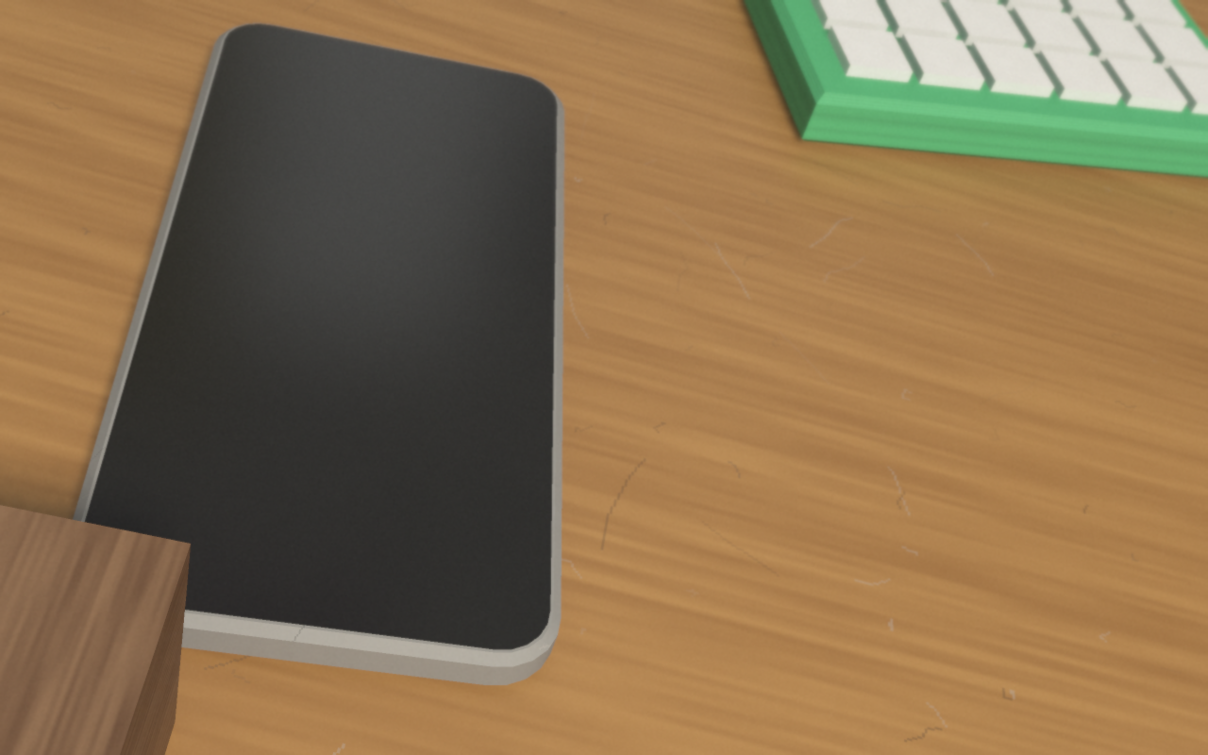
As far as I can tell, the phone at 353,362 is 259 mm from the camera.
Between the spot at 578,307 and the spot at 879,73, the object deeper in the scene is the spot at 879,73.
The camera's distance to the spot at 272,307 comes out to 264 mm.
